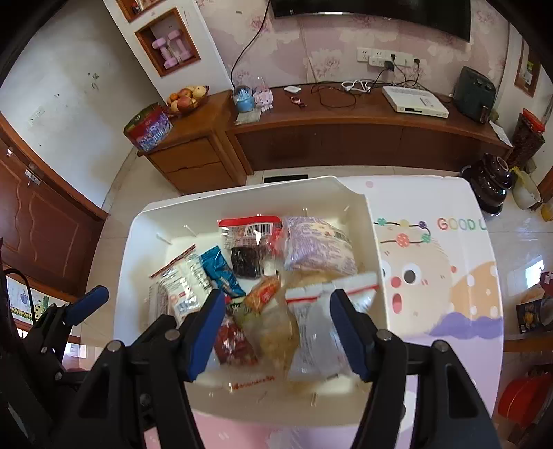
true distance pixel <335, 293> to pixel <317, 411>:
14 centimeters
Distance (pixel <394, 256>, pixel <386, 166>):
103 centimeters
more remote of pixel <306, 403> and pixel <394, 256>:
pixel <394, 256>
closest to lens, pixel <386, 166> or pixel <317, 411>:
pixel <317, 411>
